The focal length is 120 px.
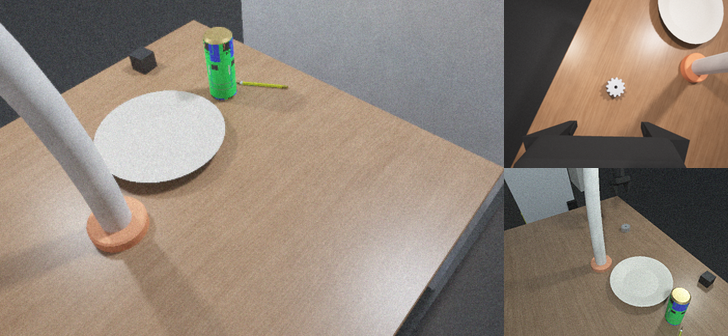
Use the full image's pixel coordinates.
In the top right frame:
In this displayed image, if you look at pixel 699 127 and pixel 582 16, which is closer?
pixel 699 127

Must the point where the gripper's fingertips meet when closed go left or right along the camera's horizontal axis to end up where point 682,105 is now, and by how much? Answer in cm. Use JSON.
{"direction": "right", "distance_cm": 21.6}

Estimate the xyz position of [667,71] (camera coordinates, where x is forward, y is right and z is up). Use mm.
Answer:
(353, 156, 38)

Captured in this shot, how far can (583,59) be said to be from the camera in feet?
0.999

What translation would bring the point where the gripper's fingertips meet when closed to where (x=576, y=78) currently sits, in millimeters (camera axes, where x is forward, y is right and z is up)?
(156, -95, 62)

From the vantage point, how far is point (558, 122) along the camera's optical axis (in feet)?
0.948

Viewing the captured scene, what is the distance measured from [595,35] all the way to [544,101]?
0.214 metres

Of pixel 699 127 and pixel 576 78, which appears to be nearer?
pixel 576 78

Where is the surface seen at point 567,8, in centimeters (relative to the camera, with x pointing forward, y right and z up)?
(100.8, -41.9, 65.8)

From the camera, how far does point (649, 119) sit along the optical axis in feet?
1.109

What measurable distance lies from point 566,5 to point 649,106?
113.1 cm

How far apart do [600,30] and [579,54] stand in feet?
0.287

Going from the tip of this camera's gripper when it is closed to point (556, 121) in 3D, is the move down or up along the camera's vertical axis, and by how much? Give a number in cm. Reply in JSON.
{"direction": "down", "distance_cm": 4.2}

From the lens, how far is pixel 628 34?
1.088 ft

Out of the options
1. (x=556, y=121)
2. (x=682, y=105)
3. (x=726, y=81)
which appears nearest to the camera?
(x=556, y=121)

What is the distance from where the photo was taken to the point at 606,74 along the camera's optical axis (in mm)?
316

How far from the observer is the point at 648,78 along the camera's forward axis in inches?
13.40

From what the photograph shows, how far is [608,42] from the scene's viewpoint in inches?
12.55

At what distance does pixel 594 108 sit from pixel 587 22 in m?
0.229

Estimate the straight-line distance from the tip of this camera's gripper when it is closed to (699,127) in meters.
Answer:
0.368

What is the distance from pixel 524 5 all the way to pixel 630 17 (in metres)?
1.084

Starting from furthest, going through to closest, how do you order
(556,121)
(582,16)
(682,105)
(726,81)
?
(582,16)
(726,81)
(682,105)
(556,121)

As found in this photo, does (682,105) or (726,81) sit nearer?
(682,105)

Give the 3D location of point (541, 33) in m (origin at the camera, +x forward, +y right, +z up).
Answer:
(0.962, -0.613, 0.418)

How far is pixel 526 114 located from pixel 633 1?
1078 millimetres

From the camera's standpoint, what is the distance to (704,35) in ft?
1.197

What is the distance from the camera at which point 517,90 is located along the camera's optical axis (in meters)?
0.916
